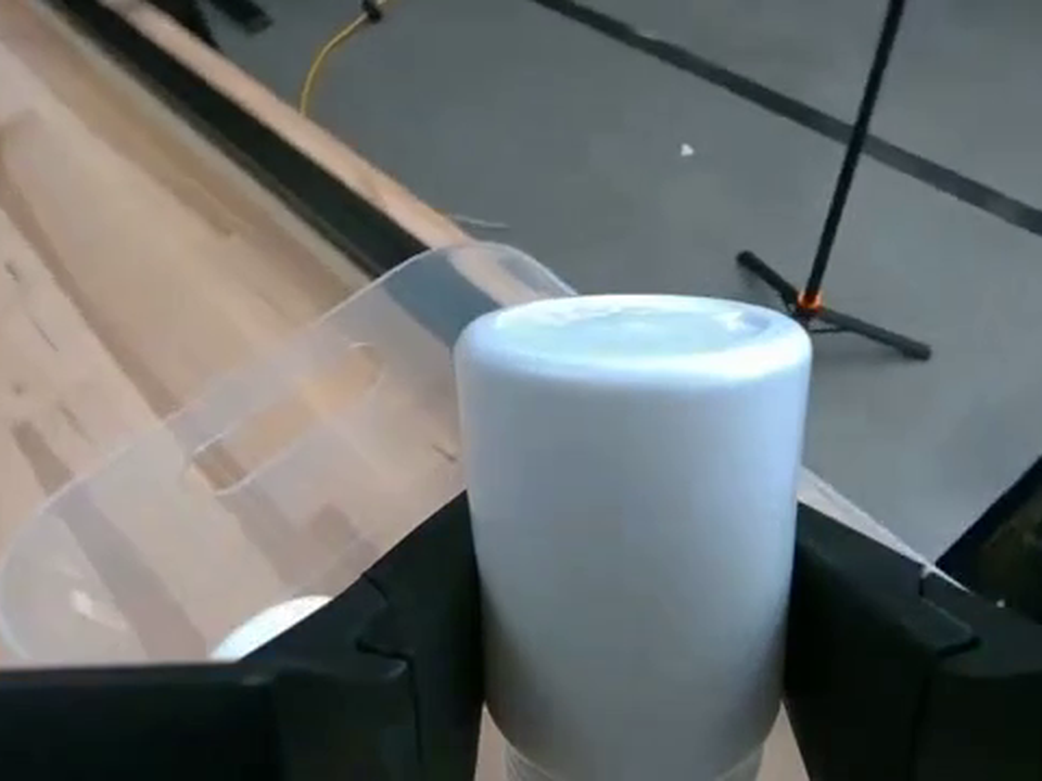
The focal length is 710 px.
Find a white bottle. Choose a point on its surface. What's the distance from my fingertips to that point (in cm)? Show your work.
Where the fingertips would meet: at (635, 513), depth ≈ 10.9 cm
White bottle: at (632, 393), depth ≈ 6.7 cm
Ahead = object depth - fingertip depth = 6.7 - 10.9 = -4.2 cm
Right of the fingertips ≈ -0.4 cm
Down from the fingertips ≈ -1.8 cm
Distance = sqrt(ahead^2 + right^2 + down^2) = sqrt((-4.2)^2 + (-0.4)^2 + (-1.8)^2) = 4.6 cm
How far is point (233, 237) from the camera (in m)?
0.31
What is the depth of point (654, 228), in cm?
146.1
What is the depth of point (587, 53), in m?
1.84
